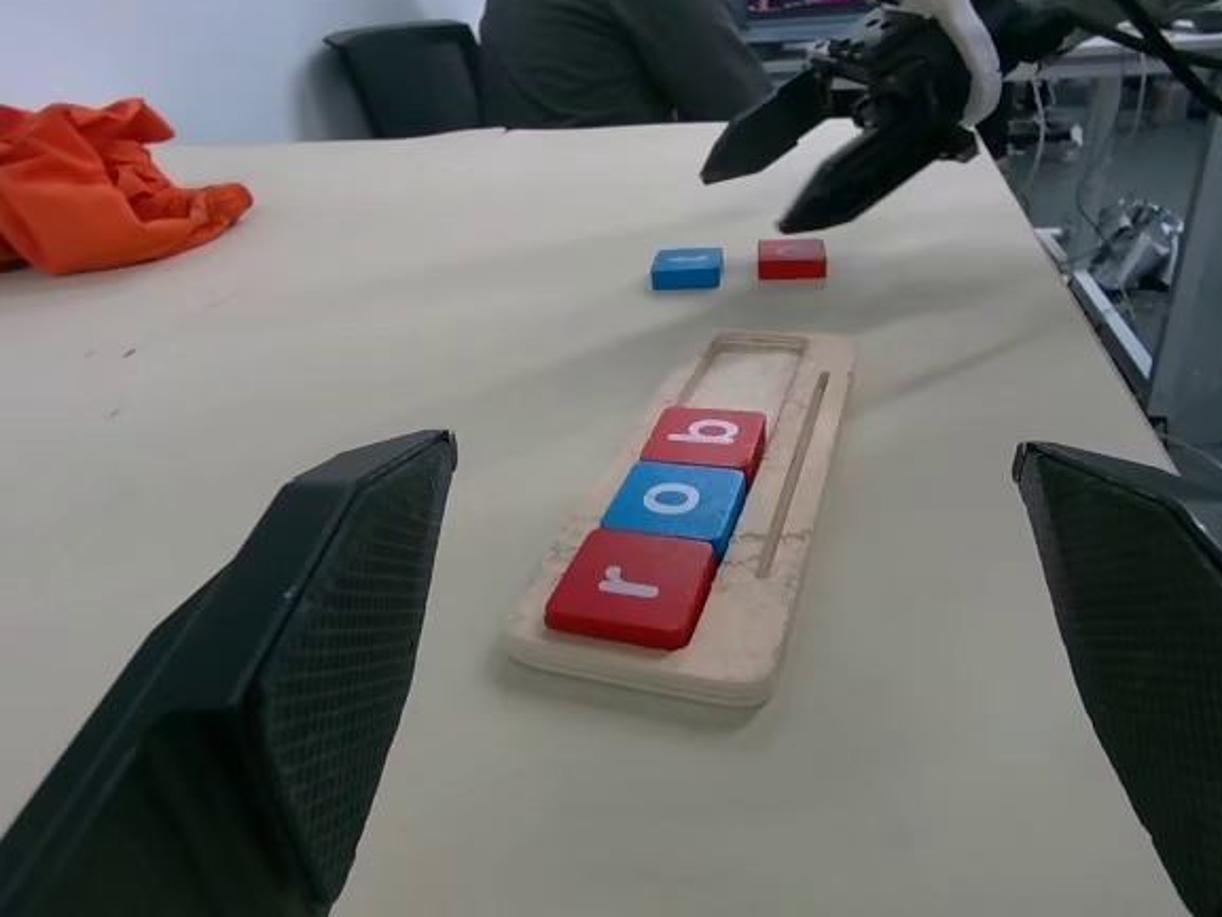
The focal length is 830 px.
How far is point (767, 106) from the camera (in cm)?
38.0
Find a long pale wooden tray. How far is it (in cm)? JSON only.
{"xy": [793, 378], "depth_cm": 26.6}
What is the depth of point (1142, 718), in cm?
7.5
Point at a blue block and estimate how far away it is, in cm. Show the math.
Pixel: (689, 502)
Edge pixels: (621, 487), (738, 515)
Size in pixels = √((738 − 621)² + (515 − 487)²) = 120 px
Physical size ≈ 3.1 cm
Depth = focal length × physical size / size in pixels = 830 × 3.1 / 120 = 21.4 cm
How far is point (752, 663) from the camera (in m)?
0.159
